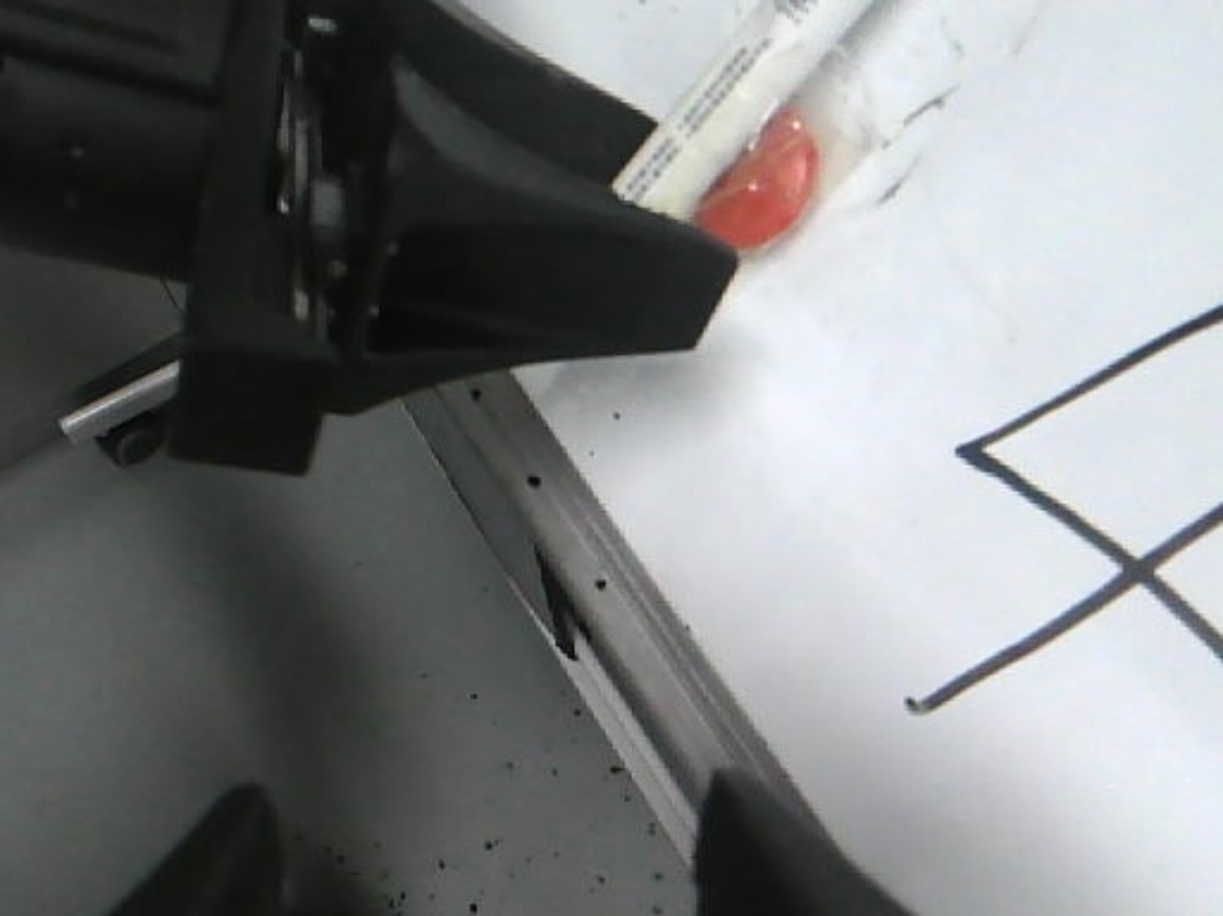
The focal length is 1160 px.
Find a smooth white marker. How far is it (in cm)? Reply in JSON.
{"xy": [783, 41], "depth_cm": 24.0}
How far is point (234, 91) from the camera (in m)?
0.156
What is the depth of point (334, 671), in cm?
99.0
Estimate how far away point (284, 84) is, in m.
0.175
